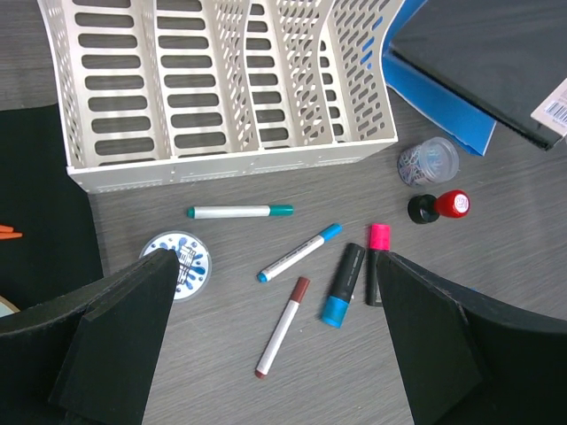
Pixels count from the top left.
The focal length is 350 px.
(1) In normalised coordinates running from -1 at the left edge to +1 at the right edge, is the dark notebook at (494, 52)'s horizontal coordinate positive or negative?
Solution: Positive
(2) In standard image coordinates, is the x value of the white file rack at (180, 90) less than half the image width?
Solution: Yes
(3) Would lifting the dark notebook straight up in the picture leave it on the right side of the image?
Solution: Yes
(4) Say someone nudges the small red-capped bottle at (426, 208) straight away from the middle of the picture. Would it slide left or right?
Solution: Right
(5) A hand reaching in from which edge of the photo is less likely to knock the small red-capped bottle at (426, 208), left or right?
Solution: Left
